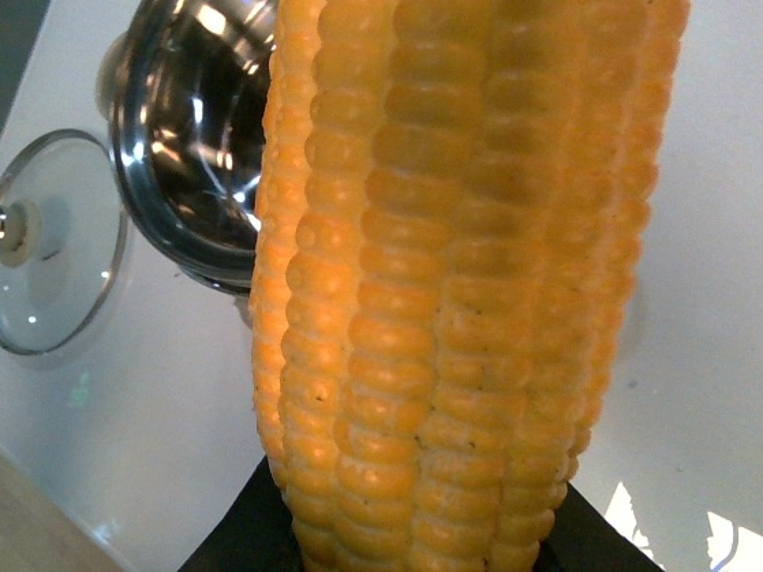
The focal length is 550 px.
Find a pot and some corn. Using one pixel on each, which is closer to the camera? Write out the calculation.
Pot: pixel (186, 113), depth: about 37.1 cm
Corn: pixel (460, 290), depth: about 5.8 cm
Comparison: 5.8 < 37.1
Closer to the camera: corn
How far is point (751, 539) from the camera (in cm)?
26.7
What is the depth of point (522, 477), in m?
0.062
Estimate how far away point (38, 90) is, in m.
0.609
